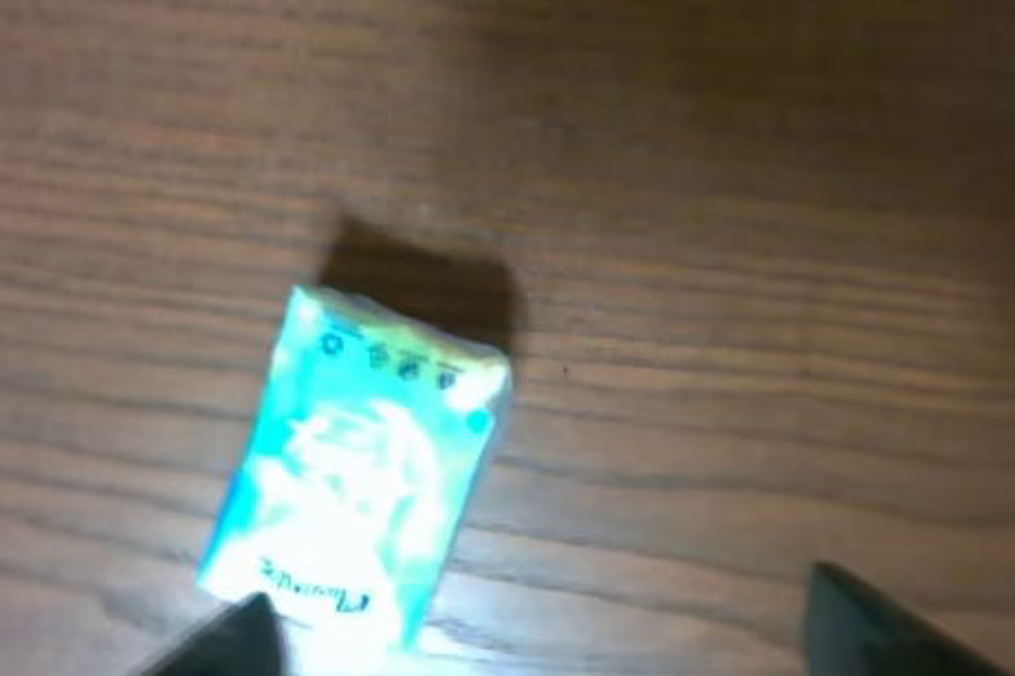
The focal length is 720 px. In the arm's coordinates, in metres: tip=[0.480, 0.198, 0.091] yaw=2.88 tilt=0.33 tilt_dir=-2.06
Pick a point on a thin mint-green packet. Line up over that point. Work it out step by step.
Thin mint-green packet: at (384, 406)
Spot straight below the gripper: (495, 468)
Error right in the picture: about -0.025 m
Error up in the picture: about 0.022 m
Picture right, in the arm's axes = (cos(yaw), sin(yaw)) = (cos(2.88), sin(2.88)) = (-0.966, 0.259)
Picture up, in the arm's axes = (-sin(yaw), cos(yaw)) = (-0.259, -0.966)
Move = error right * picture right + error up * picture up = -0.025 * (-0.966, 0.259) + 0.022 * (-0.259, -0.966) = (0.018, -0.028) m
Target = tip + move = (0.480, 0.198) + (0.018, -0.028) = (0.498, 0.170) m
Distance to move = sqrt(0.018^2 + (-0.028)^2) = 0.033 m
Lined up to begin with (within 0.02 m)? 0.033 >= 0.02, so no
